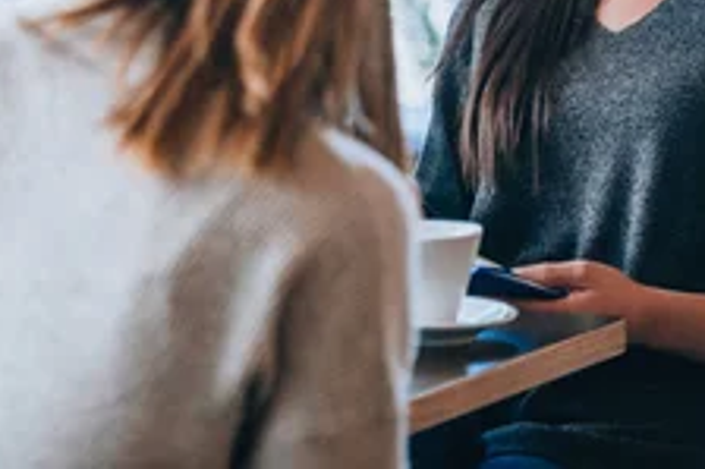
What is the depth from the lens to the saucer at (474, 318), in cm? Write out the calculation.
Edge pixels: (420, 344), (510, 303)
Physical size parallel to the image plane ~ 8.2 cm
Size in the image = sqrt((510 - 420)**2 + (344 - 303)**2) = 99 px
Focal length ~ 4170 px
Distance = focal length * physical size / size in the image = 4170 * 8.2 / 99 = 345.4 cm
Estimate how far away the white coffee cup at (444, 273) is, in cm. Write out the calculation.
Edge pixels: (449, 220), (443, 326)
Physical size parallel to the image plane ~ 8.9 cm
Size in the image = sqrt((449 - 443)**2 + (326 - 220)**2) = 106 px
Distance = focal length * physical size / size in the image = 4170 * 8.9 / 106 = 350.1 cm
